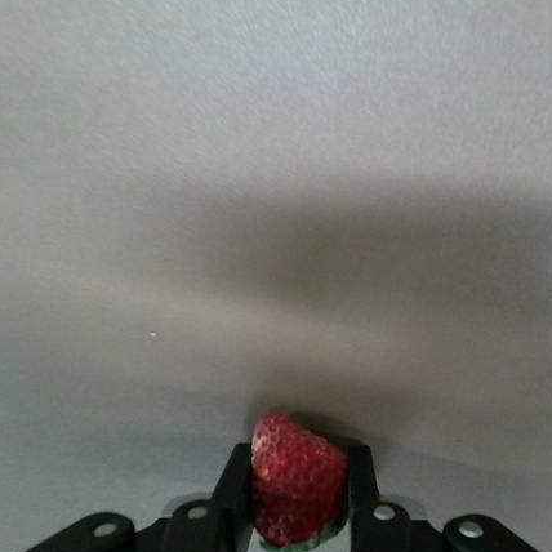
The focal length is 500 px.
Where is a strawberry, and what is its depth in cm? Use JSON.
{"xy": [298, 470], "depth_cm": 13.6}
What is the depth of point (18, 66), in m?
0.128
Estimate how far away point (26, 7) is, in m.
0.124
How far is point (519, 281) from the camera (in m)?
0.137
